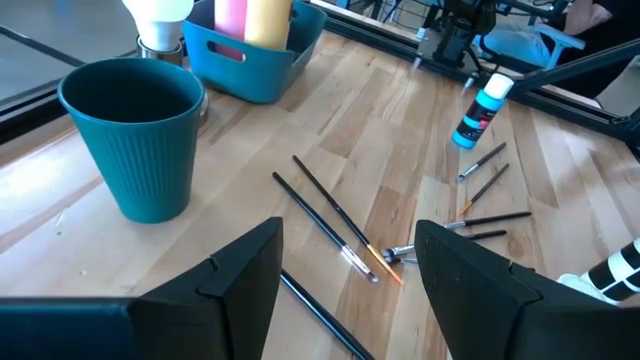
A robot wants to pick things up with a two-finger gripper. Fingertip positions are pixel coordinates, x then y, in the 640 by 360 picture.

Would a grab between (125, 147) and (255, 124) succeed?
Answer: No

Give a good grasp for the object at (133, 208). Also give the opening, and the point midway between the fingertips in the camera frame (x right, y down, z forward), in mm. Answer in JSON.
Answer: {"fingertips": [[62, 130], [209, 119]], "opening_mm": 90, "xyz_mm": [-124, -40, 222]}

